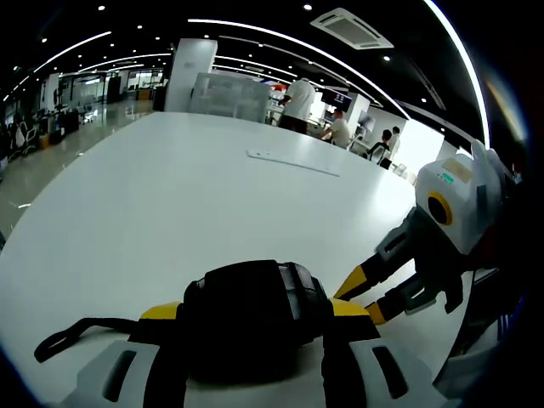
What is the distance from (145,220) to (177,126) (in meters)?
0.487

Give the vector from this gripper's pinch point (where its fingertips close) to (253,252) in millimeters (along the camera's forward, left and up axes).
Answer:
(85, 14, 18)

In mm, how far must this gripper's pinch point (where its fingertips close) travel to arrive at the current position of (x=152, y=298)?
100

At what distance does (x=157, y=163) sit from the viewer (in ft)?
0.966

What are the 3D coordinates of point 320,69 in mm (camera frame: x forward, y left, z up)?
(4081, -1843, 4647)

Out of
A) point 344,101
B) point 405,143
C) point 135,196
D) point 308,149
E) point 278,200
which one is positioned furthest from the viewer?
point 405,143

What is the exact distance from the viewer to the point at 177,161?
12.51 inches

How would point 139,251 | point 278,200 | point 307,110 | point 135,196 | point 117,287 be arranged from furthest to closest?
point 307,110 > point 278,200 > point 135,196 > point 139,251 > point 117,287

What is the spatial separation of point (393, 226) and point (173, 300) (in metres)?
0.478

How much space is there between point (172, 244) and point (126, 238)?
0.058 meters

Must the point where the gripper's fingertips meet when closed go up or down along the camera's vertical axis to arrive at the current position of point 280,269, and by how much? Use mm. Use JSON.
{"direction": "up", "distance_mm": 32}

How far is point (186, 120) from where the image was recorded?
2.029 feet

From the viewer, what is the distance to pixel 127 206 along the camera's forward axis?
0.625 feet

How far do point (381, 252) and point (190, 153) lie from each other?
1.287 ft

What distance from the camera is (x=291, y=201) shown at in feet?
1.025

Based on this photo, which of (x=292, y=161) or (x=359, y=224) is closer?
(x=359, y=224)

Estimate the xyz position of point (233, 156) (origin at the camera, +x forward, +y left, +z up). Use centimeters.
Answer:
(40.0, 6.8, 13.8)

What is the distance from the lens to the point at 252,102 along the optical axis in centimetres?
93.7

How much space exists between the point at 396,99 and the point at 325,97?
2.962m

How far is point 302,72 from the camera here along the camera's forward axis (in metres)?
4.767

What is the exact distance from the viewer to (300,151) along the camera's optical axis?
2.030ft

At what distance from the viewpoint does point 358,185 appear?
1.711 ft

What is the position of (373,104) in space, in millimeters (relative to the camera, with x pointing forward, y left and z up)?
(4786, -4097, 4105)

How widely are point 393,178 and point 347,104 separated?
2841 mm

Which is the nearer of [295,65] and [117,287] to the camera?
[117,287]

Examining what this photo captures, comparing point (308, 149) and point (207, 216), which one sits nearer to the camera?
point (207, 216)

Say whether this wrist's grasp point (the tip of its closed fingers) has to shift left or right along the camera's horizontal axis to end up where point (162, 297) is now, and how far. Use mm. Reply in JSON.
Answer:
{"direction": "left", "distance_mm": 90}
